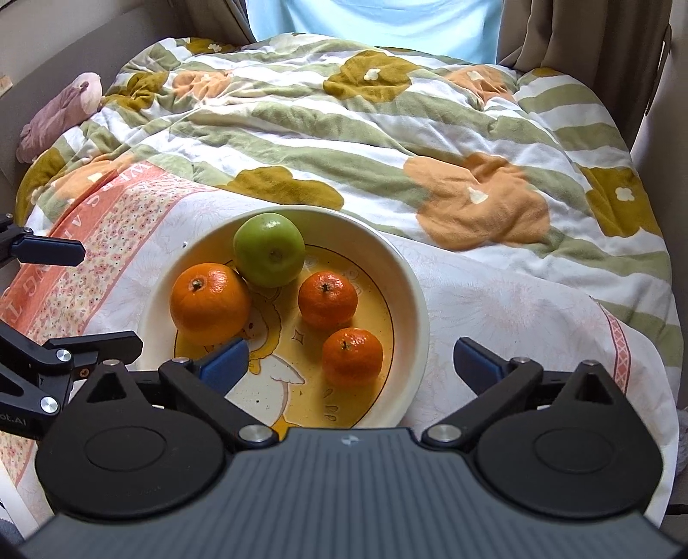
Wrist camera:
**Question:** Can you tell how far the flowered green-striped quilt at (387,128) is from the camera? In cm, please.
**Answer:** 66.9

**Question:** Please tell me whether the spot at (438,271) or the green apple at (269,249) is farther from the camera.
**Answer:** spot at (438,271)

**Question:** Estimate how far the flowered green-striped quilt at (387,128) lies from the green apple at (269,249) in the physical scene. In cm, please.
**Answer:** 56.1

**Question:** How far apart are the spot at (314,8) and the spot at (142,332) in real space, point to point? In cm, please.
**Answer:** 150.4

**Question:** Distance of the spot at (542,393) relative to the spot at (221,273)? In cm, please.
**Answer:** 19.4

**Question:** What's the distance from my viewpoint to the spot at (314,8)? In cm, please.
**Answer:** 109.8

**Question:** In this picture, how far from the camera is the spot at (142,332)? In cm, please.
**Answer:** 19.4

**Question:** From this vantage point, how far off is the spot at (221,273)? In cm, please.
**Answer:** 20.4

